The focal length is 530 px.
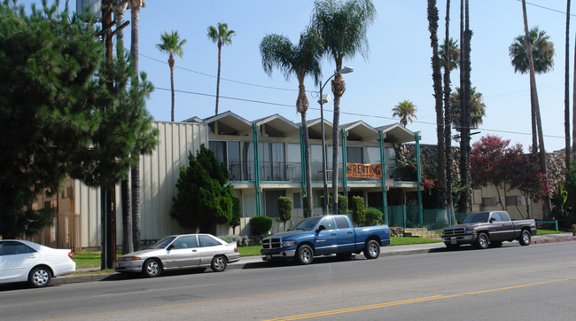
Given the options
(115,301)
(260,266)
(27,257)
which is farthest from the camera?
(260,266)

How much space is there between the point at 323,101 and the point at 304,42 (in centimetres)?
453

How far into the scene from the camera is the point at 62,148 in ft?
51.0

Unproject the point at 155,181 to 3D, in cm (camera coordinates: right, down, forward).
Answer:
(-643, 101, 2586)

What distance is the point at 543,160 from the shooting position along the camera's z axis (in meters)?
38.1

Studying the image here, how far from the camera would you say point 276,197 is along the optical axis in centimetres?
3183

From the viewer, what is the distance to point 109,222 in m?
17.5

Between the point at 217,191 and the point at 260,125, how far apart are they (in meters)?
5.59

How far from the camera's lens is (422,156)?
38.1 metres

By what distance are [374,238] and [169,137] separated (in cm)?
1175

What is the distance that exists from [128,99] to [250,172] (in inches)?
550

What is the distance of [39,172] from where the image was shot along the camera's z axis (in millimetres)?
15852

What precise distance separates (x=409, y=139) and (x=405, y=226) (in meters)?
6.07

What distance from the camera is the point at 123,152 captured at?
15680mm

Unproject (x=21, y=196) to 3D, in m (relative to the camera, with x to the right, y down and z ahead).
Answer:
(-7.71, 1.04, 15.44)

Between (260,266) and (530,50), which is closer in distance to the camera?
(260,266)

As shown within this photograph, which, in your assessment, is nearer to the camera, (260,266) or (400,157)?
(260,266)

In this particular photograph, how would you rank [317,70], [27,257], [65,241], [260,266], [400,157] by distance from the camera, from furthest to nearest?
[400,157], [317,70], [65,241], [260,266], [27,257]

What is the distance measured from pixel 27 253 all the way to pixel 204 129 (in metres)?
14.1

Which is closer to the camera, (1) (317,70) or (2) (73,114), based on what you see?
(2) (73,114)

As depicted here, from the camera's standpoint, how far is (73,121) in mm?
14211

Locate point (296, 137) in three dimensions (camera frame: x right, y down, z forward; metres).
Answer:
(0.51, -1.43, 32.47)

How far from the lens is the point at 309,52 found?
27406 mm
